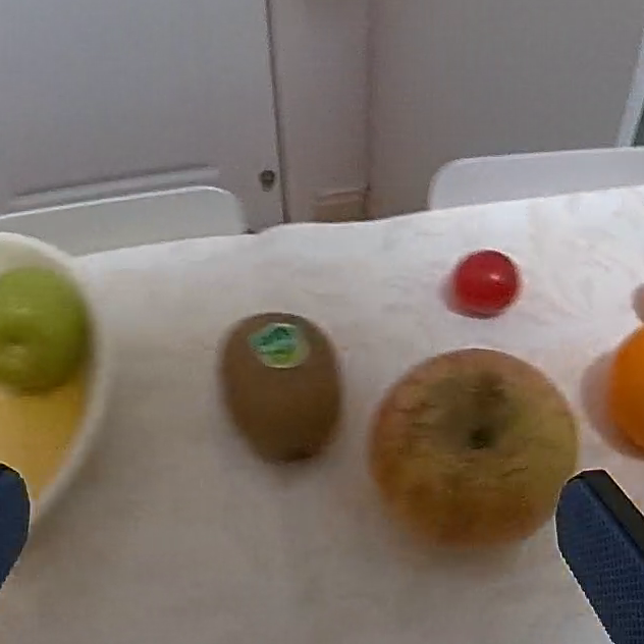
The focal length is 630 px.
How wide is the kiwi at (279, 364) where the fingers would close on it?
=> 4.6 cm
